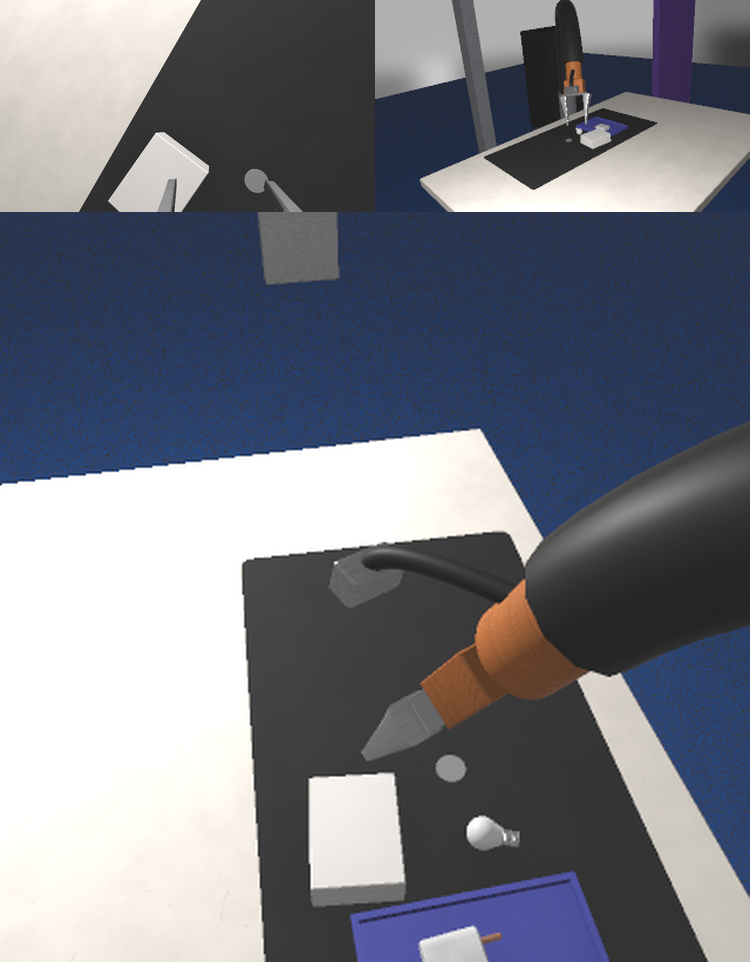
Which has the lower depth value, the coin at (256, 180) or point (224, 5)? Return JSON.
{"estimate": "coin at (256, 180)"}
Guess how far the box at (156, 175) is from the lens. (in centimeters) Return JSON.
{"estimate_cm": 16.1}
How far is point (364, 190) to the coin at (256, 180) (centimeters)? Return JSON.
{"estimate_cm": 10.1}
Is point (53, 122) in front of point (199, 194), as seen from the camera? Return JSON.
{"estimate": false}
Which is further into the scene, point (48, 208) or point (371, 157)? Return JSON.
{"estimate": "point (48, 208)"}
